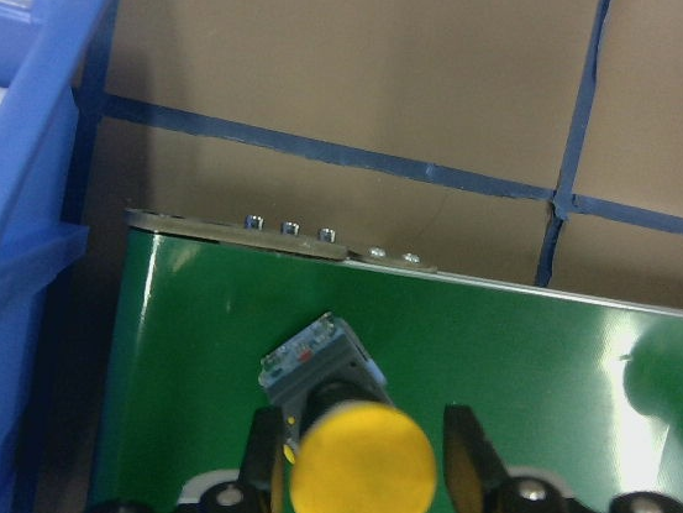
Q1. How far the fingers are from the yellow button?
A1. 0.012 m

